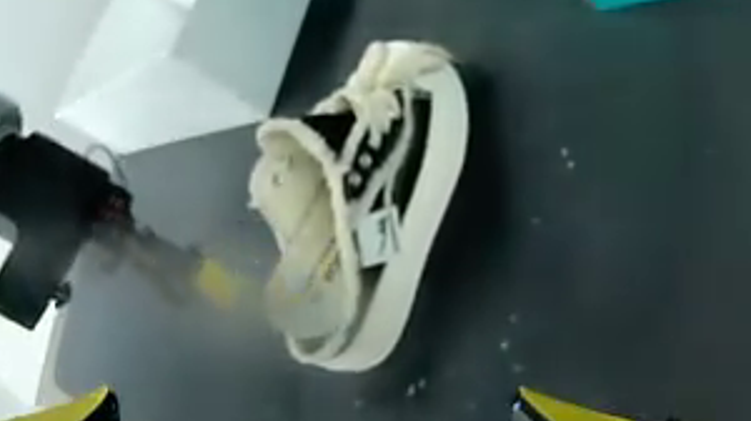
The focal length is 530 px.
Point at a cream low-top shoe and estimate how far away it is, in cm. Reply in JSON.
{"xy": [369, 189], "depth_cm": 34.3}
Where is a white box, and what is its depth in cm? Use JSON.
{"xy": [204, 26], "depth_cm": 52.1}
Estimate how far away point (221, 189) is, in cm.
59.5
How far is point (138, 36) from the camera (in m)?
0.827
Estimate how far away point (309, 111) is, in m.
0.542
